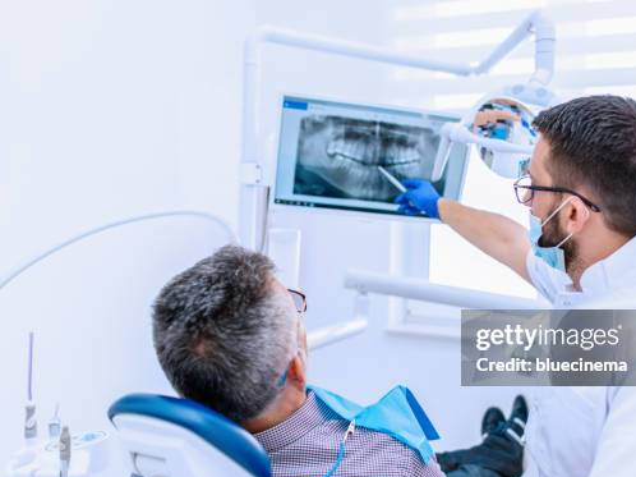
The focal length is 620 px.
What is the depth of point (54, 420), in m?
1.146
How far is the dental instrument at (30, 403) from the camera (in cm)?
114.9
